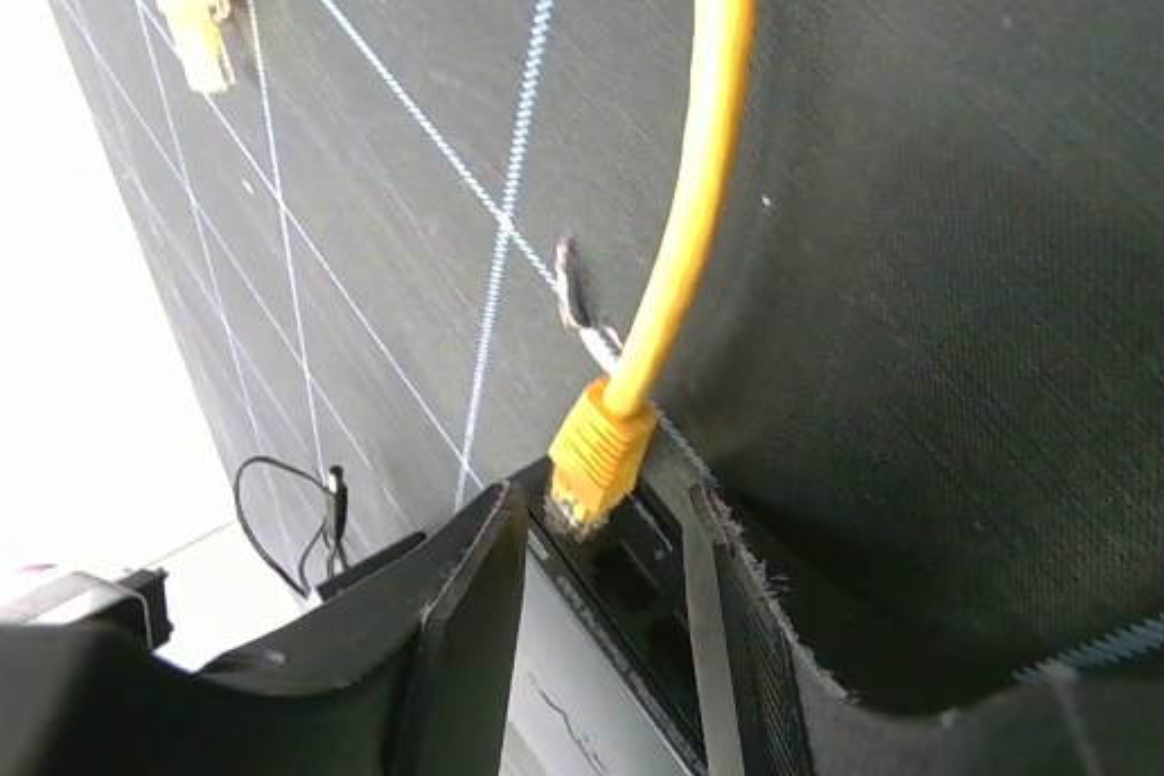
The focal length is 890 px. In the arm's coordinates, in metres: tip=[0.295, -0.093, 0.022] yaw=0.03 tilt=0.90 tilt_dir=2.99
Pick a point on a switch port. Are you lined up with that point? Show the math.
Switch port: pixel (623, 562)
Going straight down, the gripper lands at: (604, 502)
Gap right in the image ≈ 0.004 m
Gap up in the image ≈ -0.014 m
Image right, in the arm's axes = (cos(yaw), sin(yaw)) = (cos(0.03), sin(0.03)) = (1.000, 0.030)
Image up, in the arm's axes = (-sin(yaw), cos(yaw)) = (-0.030, 1.000)
Move = gap right · image right + gap up · image up = 0.004 · (1.000, 0.030) + (-0.014) · (-0.030, 1.000) = (0.004, -0.014) m
New position = tip + move = (0.295, -0.093) + (0.004, -0.014) = (0.299, -0.107) m
Distance to move = √(0.004² + (-0.014)²) = 0.015 m
Lined up (within 0.02 m)? 0.015 < 0.02, so yes
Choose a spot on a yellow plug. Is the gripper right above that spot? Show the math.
Yellow plug: pixel (601, 454)
Going straight down, the gripper lands at: (604, 502)
Gap right in the image ≈ 0.001 m
Gap up in the image ≈ 0.014 m
Image right, in the arm's axes = (cos(yaw), sin(yaw)) = (cos(0.03), sin(0.03)) = (1.000, 0.030)
Image up, in the arm's axes = (-sin(yaw), cos(yaw)) = (-0.030, 1.000)
Move = gap right · image right + gap up · image up = 0.001 · (1.000, 0.030) + 0.014 · (-0.030, 1.000) = (0.001, 0.014) m
New position = tip + move = (0.295, -0.093) + (0.001, 0.014) = (0.296, -0.079) m
Distance to move = √(0.001² + 0.014²) = 0.014 m
Lined up (within 0.02 m)? 0.014 < 0.02, so yes
